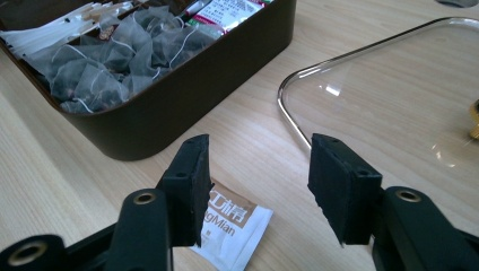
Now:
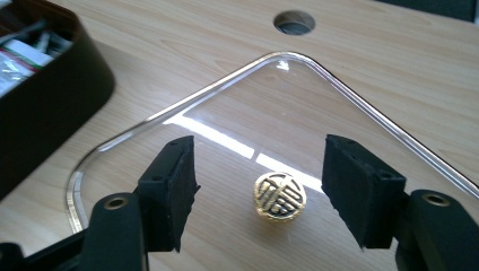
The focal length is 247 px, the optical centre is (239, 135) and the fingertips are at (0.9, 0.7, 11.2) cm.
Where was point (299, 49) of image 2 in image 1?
[473, 16]
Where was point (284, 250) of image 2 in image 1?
out of view
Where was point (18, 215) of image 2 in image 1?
[236, 114]
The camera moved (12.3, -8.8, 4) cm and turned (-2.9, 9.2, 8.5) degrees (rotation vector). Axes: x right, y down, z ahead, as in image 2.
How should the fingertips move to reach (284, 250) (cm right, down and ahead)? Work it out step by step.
Match in image 1: out of view, so can't triangulate
Depth by eye: about 16.6 cm
Right of the camera = (x - centre x) * depth / focal length = (284 - 239) * 16.6 / 247 = 3.0 cm
Down from the camera = (y - centre y) * depth / focal length = (250 - 135) * 16.6 / 247 = 7.7 cm
Offset = (right, down, depth) - fingertips = (3.0, 7.7, 16.6) - (0.9, 0.7, 11.2) = (2.1, 7.0, 5.4) cm
Would the fingertips close on that exact spot? no
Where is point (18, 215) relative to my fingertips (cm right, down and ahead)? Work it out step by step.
Match in image 1: (236, 114)
Lens distortion: small
With the camera's turn undone = (236, 114) rotated by (2.9, -9.2, -8.5) degrees = (192, 105)
Parallax in x = 192 - 18 = 174 px
Pixels from centre = 192 - 239 = -47 px
Depth = (focal length * move right - pixels from centre * move ahead) / parallax = (247 * 12.3 - (-47) * 4) / 174 = (3038.1 - (-188)) / 174 = 3226.1 / 174 = 18.5 cm
Right of the camera: about -16.7 cm
Down from the camera: about 6.1 cm
Offset = (right, down, depth) - fingertips = (-16.7, 6.1, 18.5) - (0.9, 0.7, 11.2) = (-17.6, 5.4, 7.3) cm
Would the fingertips close on that exact spot? no
